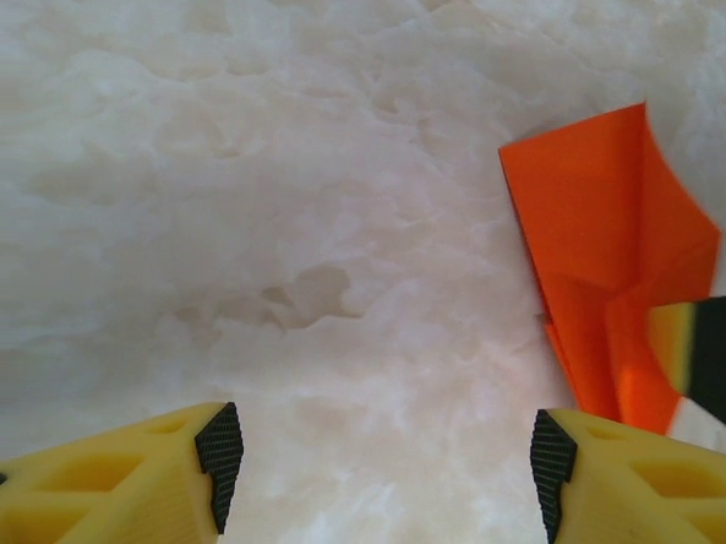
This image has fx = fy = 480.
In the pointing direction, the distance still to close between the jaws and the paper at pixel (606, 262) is 16.5 centimeters.
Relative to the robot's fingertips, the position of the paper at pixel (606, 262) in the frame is higher.
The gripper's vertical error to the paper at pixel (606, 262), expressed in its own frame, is 4.7 centimeters down.
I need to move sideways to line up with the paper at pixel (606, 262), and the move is 11.9 centimeters right.
